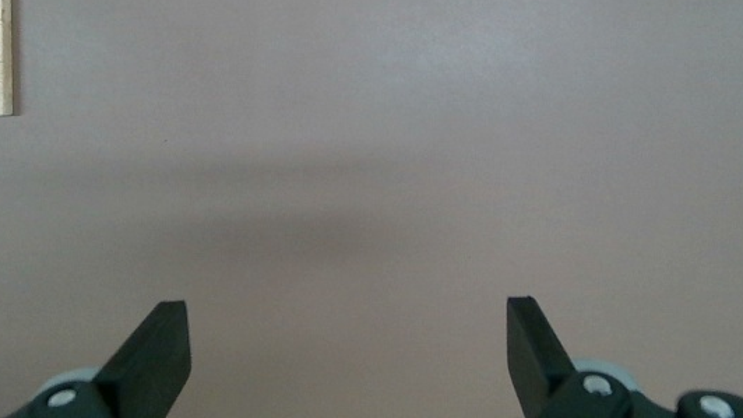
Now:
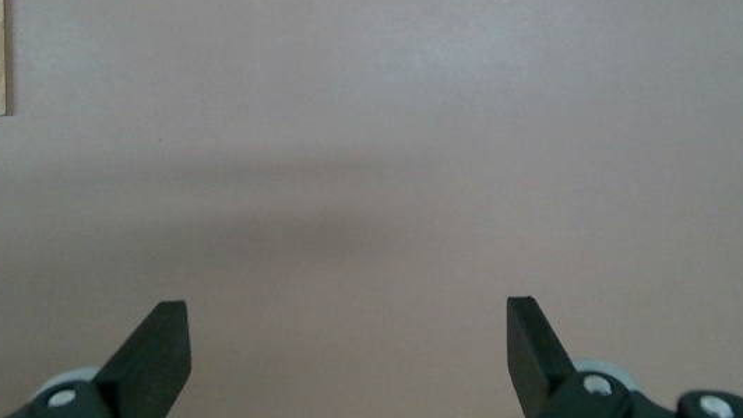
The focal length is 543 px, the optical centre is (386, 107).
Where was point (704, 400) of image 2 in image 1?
on the gripper
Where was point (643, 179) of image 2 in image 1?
[648, 181]
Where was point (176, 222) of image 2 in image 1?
[181, 223]
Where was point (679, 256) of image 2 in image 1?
[685, 259]
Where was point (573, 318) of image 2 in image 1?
[578, 320]
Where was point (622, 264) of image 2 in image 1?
[627, 267]
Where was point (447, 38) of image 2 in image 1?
[453, 39]
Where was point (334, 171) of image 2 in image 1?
[339, 172]
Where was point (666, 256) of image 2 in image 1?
[672, 258]
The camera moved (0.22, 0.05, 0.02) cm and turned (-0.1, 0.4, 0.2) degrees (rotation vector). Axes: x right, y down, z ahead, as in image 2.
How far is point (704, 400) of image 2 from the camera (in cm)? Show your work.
In image 1: it moves with the camera, so can't triangulate
Depth by eye ~ 9.9 cm
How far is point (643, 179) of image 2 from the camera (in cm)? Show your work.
In image 1: (648, 181)
Lens distortion: small
Corrected for the turn = (648, 181) rotated by (0.1, -0.4, -0.2) degrees = (644, 179)
Parallax in x = 644 - 643 = 1 px, too small to triangulate
Depth by eye ~ 64.4 cm
